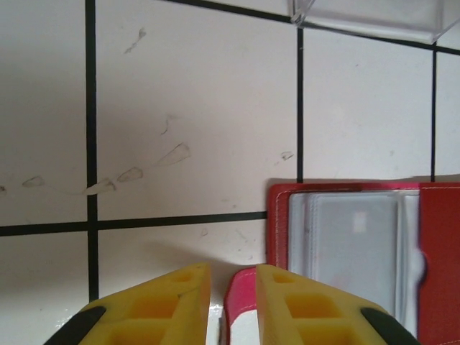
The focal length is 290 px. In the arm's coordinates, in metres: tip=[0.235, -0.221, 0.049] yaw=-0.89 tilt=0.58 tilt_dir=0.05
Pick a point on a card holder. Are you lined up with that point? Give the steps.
Card holder: at (353, 241)
Spot straight below the gripper: (200, 246)
Error right in the picture ≈ 0.080 m
Error up in the picture ≈ -0.001 m
Picture right, in the arm's axes = (cos(yaw), sin(yaw)) = (cos(-0.89), sin(-0.89)) = (0.629, -0.777)
Picture up, in the arm's axes = (-sin(yaw), cos(yaw)) = (0.777, 0.629)
Move = error right · picture right + error up · picture up = 0.080 · (0.629, -0.777) + (-0.001) · (0.777, 0.629) = (0.050, -0.063) m
New position = tip + move = (0.235, -0.221) + (0.050, -0.063) = (0.285, -0.284) m
Distance to move = √(0.050² + (-0.063)²) = 0.080 m
Lined up (within 0.02 m)? 0.080 ≥ 0.02, so no
